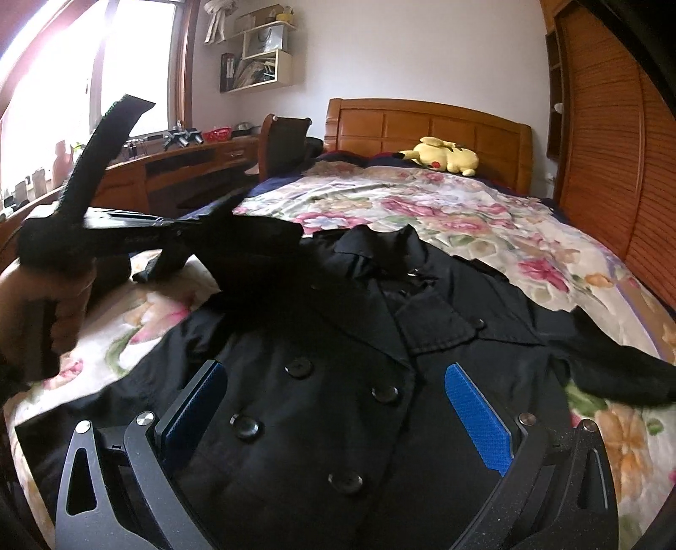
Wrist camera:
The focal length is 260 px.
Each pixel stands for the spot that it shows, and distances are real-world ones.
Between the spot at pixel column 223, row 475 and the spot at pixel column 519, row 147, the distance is 1.893 meters.
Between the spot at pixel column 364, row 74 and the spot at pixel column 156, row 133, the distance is 1.423 meters.
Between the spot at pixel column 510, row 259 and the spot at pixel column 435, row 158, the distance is 1.005 meters.
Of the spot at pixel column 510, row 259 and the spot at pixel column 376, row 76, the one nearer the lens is the spot at pixel column 510, row 259.
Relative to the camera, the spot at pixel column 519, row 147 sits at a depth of 1.165 meters.
